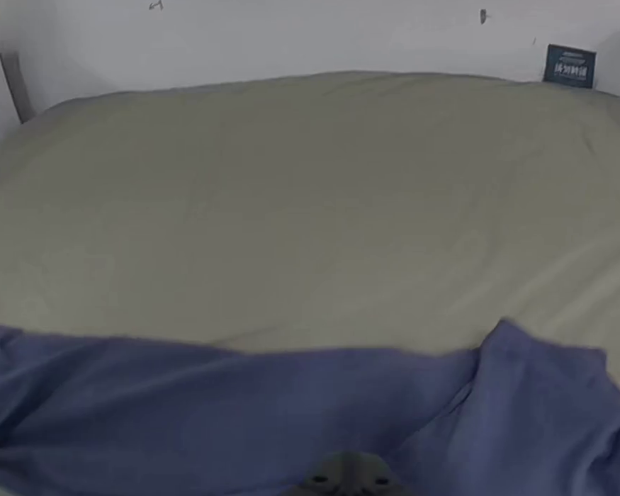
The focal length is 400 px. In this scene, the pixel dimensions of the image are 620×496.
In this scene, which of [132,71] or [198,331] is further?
[132,71]

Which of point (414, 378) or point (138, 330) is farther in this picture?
point (138, 330)

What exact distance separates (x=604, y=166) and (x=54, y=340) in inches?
32.04

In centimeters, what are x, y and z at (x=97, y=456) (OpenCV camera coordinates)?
(-15.9, 14.6, 24.2)

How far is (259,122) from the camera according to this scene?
0.77 meters

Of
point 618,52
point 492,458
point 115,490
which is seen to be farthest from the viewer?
point 618,52

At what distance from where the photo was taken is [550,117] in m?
0.74

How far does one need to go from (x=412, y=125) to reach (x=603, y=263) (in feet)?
1.43

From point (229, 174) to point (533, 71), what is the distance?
3.401ft

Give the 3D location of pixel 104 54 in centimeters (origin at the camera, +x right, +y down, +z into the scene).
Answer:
(-70.7, -65.9, 117.4)

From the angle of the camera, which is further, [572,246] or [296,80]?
[296,80]

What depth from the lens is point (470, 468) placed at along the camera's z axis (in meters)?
0.20

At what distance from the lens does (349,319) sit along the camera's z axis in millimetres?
355

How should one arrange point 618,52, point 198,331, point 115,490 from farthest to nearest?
1. point 618,52
2. point 198,331
3. point 115,490

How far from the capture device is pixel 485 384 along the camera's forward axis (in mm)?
223

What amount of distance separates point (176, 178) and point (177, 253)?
199mm

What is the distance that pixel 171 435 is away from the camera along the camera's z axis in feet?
0.82

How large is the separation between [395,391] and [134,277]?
317mm

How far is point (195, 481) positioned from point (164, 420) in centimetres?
5.1

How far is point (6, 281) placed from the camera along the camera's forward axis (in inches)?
17.72

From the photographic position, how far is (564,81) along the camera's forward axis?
1.06 m

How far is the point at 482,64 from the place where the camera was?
108.1cm

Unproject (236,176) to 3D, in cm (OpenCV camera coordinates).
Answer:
(-11.0, -10.7, 59.2)
